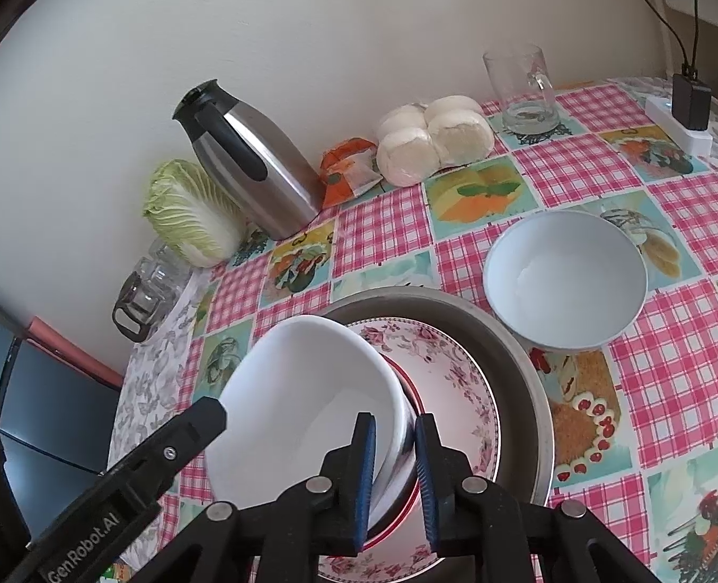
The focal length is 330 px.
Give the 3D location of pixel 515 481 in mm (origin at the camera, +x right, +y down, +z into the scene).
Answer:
(77, 93, 127)

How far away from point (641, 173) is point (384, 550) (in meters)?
0.42

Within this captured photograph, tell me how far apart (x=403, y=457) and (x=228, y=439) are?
10.1cm

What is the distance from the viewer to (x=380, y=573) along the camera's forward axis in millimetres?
130

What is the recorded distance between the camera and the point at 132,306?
1.939ft

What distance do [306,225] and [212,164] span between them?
174mm

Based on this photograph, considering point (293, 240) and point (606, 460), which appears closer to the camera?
point (606, 460)

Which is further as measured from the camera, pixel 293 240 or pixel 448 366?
pixel 293 240

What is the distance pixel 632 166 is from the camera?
9.63 inches

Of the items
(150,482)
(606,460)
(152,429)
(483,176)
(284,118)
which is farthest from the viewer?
(284,118)

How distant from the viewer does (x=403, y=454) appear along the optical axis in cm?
10.1

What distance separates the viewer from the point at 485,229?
304 mm

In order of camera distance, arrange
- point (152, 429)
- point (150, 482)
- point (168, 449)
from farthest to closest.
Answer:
point (152, 429) → point (168, 449) → point (150, 482)

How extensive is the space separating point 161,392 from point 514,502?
0.57m

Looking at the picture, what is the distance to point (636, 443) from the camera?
134 mm

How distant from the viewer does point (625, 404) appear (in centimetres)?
15.3

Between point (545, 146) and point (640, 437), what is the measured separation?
0.34 meters

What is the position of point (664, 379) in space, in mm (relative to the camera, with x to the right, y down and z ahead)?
(210, 52, 143)

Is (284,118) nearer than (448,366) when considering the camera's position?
No

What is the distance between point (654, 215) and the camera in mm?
207

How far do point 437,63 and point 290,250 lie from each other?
397 millimetres

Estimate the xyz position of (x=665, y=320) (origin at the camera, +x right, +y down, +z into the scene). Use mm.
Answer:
(228, 12, 162)

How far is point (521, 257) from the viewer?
22.1cm
